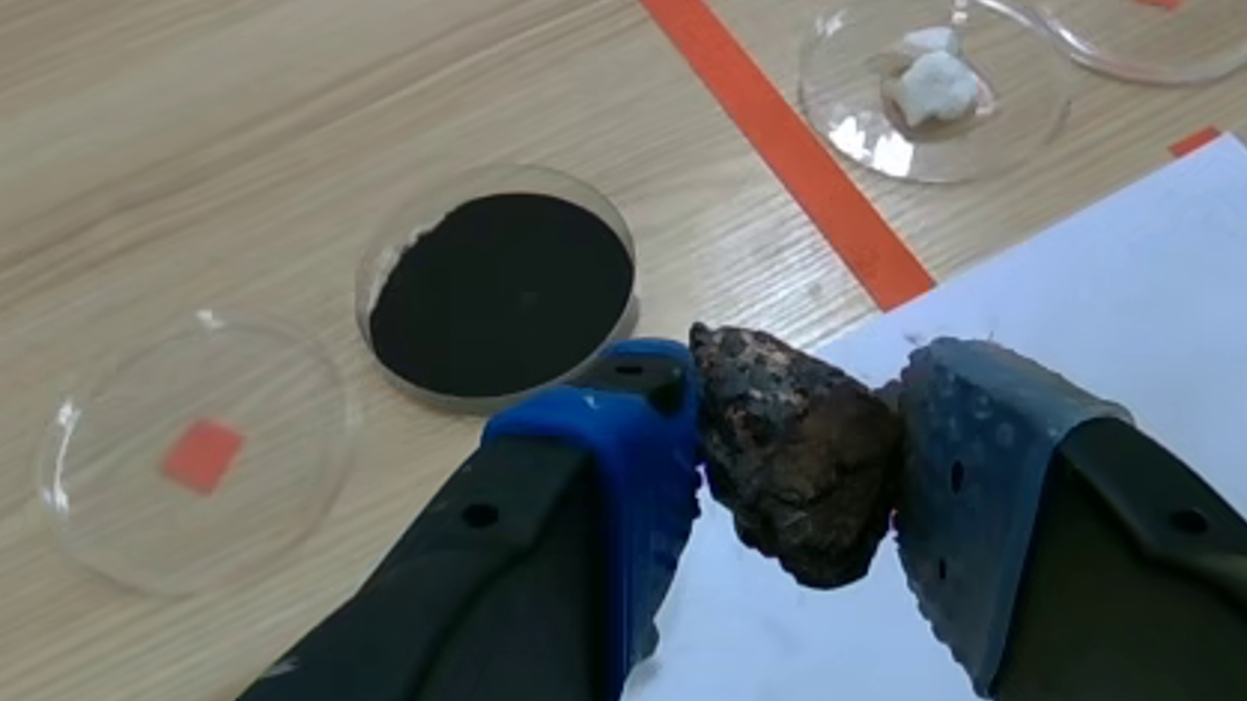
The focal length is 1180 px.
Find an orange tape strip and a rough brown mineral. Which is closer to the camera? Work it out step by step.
Orange tape strip: pixel (765, 117), depth: about 40.2 cm
Rough brown mineral: pixel (798, 439), depth: about 14.8 cm
Depths: 14.8 < 40.2
Answer: rough brown mineral
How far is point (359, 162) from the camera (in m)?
0.403
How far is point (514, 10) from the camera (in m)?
0.436
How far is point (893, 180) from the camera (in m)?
0.387
